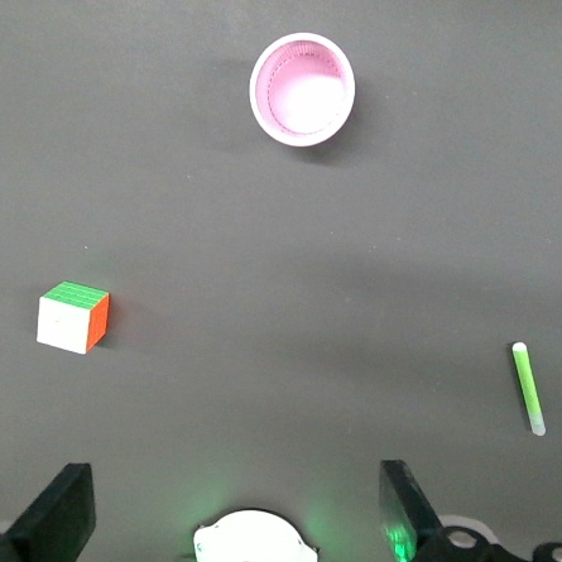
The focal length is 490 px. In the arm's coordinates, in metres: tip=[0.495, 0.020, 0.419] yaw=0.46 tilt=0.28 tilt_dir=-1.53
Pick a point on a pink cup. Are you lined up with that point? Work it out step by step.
Pink cup: pixel (302, 89)
Where the gripper would land: (301, 237)
Gap right in the image ≈ 0.002 m
Gap up in the image ≈ 0.157 m
Image right, in the arm's axes = (cos(yaw), sin(yaw)) = (cos(0.46), sin(0.46)) = (0.896, 0.444)
Image up, in the arm's axes = (-sin(yaw), cos(yaw)) = (-0.444, 0.896)
Move = gap right × image right + gap up × image up = 0.002 × (0.896, 0.444) + 0.157 × (-0.444, 0.896) = (-0.068, 0.142) m
Target = tip + move = (0.495, 0.020) + (-0.068, 0.142) = (0.427, 0.162) m
Length of the move = √((-0.068)² + 0.142²) = 0.157 m
Lined up (within 0.02 m)? 0.157 ≥ 0.02, so no
